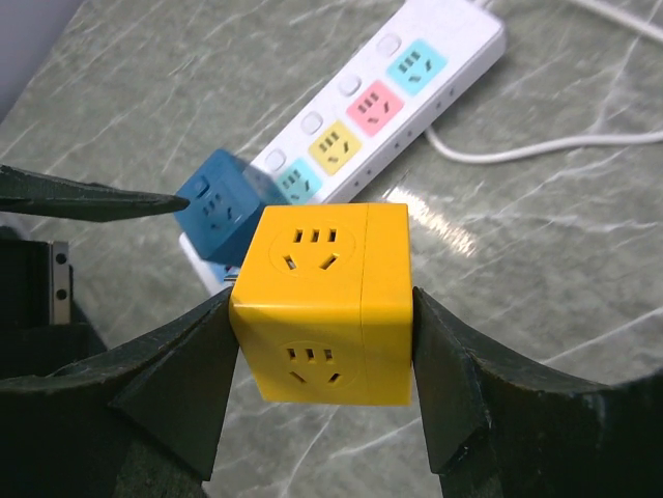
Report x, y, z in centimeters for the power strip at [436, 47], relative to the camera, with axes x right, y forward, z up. (7.1, 29.6, 14.6)
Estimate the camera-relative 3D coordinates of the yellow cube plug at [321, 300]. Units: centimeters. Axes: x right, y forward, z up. (-0.5, 12.5, -1.6)
